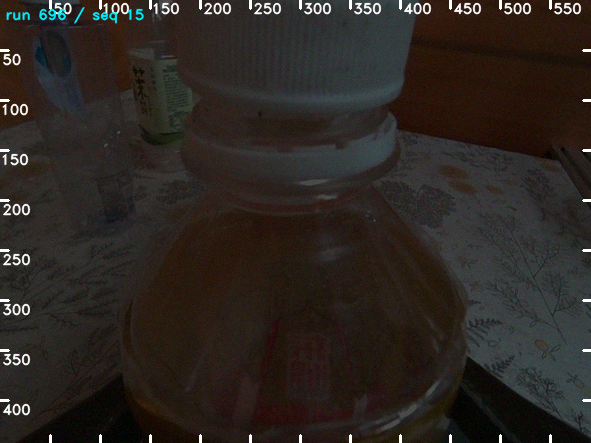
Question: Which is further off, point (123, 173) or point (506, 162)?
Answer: Point (506, 162), it's more distant.

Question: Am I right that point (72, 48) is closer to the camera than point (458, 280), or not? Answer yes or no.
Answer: Yes.

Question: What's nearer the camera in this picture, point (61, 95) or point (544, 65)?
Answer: Point (61, 95) is nearer the lens.

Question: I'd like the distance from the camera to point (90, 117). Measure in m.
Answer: Approximately 0.245m.

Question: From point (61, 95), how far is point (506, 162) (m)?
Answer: Around 0.517m, point to point.

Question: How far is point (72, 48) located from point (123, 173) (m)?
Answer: Roughly 0.090m.

